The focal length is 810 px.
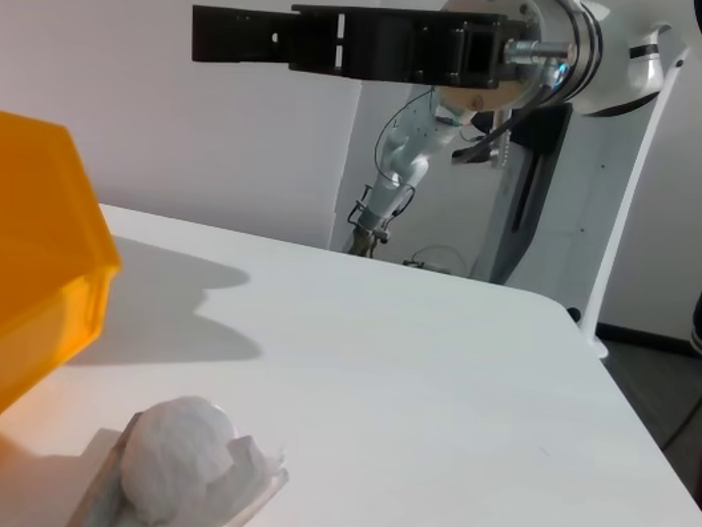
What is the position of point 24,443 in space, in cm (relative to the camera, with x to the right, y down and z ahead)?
(-13.9, 7.7, 34.3)

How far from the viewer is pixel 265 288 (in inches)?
22.54

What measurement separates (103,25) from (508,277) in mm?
1407

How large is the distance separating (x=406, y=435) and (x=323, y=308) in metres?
0.162

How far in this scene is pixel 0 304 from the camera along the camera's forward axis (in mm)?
377

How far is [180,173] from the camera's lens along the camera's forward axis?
2.371ft

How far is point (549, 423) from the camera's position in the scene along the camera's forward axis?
46.3 cm

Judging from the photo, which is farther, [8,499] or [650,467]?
[650,467]

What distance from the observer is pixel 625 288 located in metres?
2.870

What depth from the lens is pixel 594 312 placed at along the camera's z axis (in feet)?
7.026

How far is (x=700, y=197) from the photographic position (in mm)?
2768

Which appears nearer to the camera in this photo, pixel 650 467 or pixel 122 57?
pixel 650 467

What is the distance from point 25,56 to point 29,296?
38.1 centimetres

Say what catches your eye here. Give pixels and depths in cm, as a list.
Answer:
- paper ball [190,466]: 29.1 cm

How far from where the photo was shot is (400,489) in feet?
1.213

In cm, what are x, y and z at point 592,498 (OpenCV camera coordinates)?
(11.7, 11.4, 39.7)

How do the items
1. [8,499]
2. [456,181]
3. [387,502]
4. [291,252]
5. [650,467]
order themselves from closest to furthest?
[8,499] < [387,502] < [650,467] < [291,252] < [456,181]

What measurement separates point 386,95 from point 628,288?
1089 millimetres
